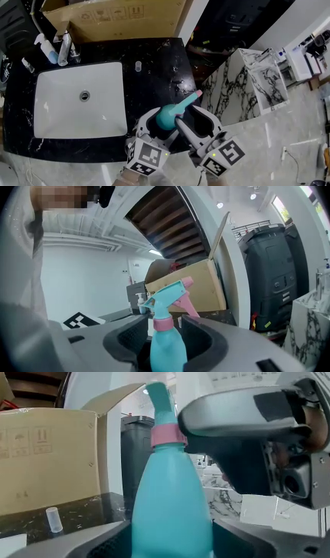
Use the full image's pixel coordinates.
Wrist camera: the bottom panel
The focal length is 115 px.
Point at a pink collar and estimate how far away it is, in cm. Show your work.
Location: (167, 435)
Opposite edges: (151, 437), (183, 434)
Apparent size = sqrt((183 - 151)**2 + (437 - 434)**2) = 32 px
Real size ~ 1.8 cm
Distance = focal length * real size / apparent size = 115 * 1.8 / 32 = 6.5 cm
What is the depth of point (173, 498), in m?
0.054
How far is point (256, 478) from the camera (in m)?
0.114
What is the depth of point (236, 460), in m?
0.116
